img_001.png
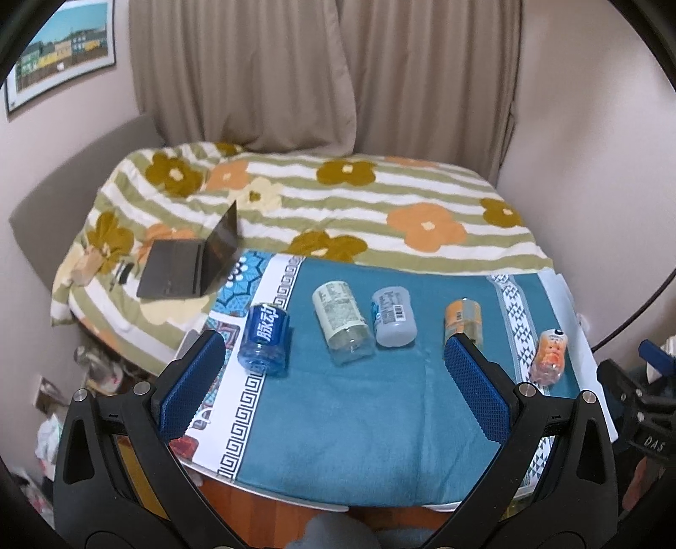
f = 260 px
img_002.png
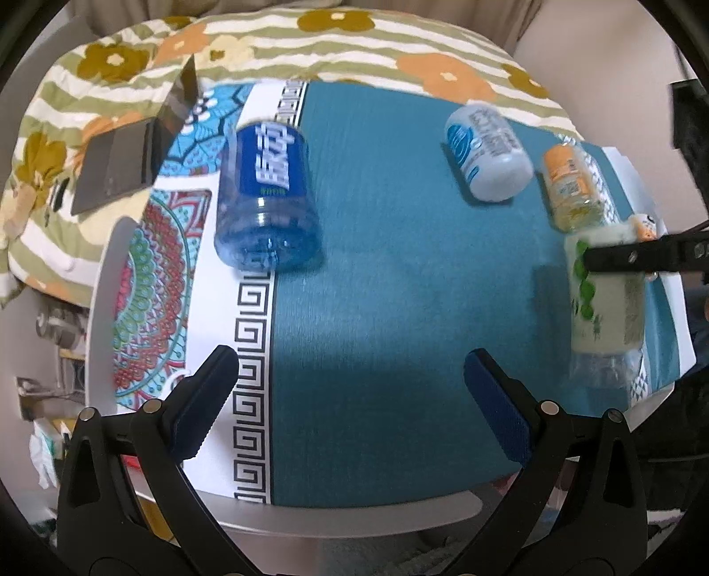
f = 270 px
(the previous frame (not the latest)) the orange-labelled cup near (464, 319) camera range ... 340 millimetres
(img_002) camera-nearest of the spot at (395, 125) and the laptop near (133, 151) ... The spot at (395, 125)
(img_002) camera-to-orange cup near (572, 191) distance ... 190 millimetres
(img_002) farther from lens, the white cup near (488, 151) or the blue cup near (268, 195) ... The white cup
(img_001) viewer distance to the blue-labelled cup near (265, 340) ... 315 millimetres
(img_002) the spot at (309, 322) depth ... 177 millimetres
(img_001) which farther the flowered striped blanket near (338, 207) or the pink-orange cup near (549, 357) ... The flowered striped blanket
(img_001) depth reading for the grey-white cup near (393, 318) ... 343 millimetres
